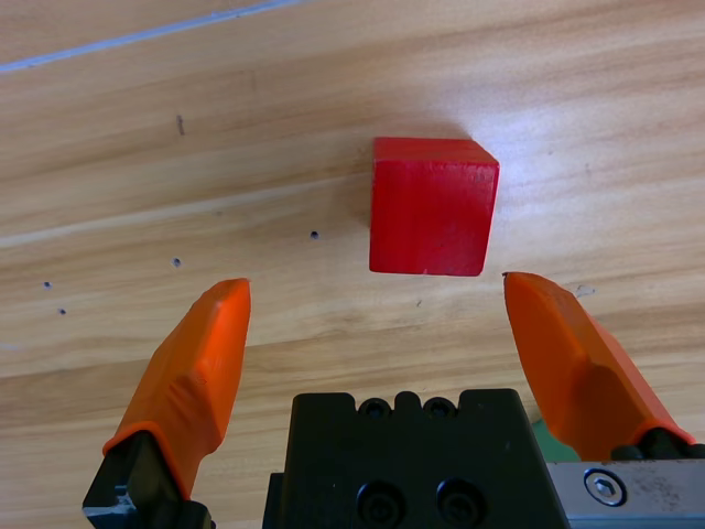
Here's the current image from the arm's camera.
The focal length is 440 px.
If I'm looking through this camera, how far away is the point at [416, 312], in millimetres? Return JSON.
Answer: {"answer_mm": 208}
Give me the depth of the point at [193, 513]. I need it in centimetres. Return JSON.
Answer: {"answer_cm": 7.7}
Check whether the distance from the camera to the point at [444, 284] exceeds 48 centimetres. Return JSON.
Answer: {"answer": false}
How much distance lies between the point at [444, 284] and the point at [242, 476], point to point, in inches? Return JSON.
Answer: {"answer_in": 7.0}
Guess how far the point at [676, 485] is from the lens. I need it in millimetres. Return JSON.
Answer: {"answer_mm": 69}
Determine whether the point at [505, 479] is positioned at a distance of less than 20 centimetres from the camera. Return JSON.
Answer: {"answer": true}
